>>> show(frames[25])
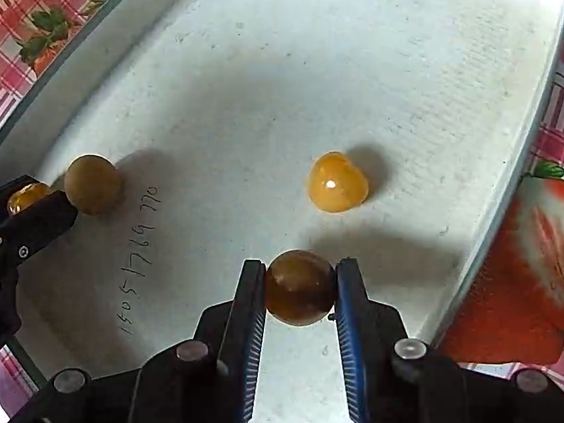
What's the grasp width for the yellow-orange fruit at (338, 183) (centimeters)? 2.1
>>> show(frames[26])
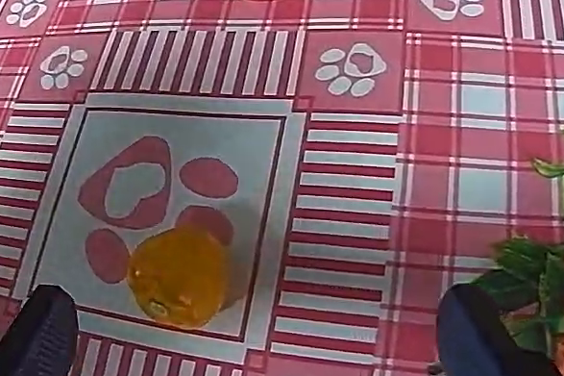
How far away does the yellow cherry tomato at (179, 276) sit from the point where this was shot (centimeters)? 12.8
